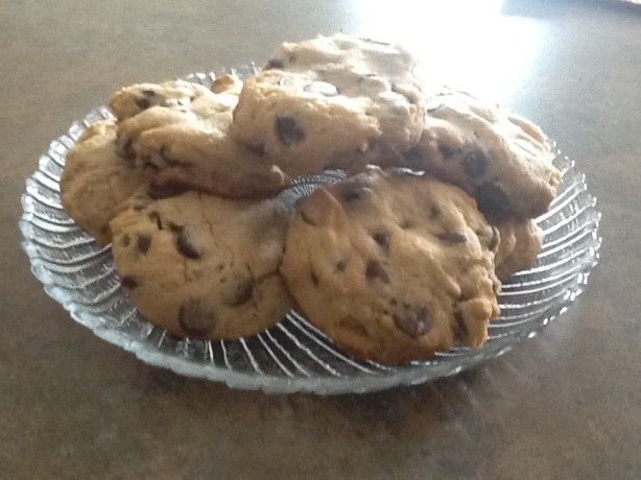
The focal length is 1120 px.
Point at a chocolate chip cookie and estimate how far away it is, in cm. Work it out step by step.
Position in the image: (394, 266)
Opposite edges: (287, 235), (496, 293)
Apparent size = √((496 − 287)² + (293 − 235)²) = 217 px
Real size ≈ 8.5 cm
Depth = focal length × real size ÷ apparent size = 1120 × 8.5 ÷ 217 = 43.9 cm
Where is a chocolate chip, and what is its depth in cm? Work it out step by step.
Position in the image: (412, 320)
Opposite edges: (392, 316), (430, 324)
Apparent size = √((430 − 392)² + (324 − 316)²) = 39 px
Real size ≈ 1.5 cm
Depth = focal length × real size ÷ apparent size = 1120 × 1.5 ÷ 39 = 43.1 cm
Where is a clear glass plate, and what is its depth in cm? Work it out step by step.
Position in the image: (291, 337)
Opposite edges: (32, 270), (567, 304)
Apparent size = √((567 − 32)² + (304 − 270)²) = 536 px
Real size ≈ 21.7 cm
Depth = focal length × real size ÷ apparent size = 1120 × 21.7 ÷ 536 = 45.3 cm
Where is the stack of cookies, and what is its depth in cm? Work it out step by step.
Position in the image: (336, 235)
Opposite edges: (61, 185), (545, 210)
Apparent size = √((545 − 61)² + (210 − 185)²) = 485 px
Real size ≈ 19.6 cm
Depth = focal length × real size ÷ apparent size = 1120 × 19.6 ÷ 485 = 45.3 cm
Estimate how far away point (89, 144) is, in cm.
50.2
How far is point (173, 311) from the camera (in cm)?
43.9
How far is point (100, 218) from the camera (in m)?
0.478
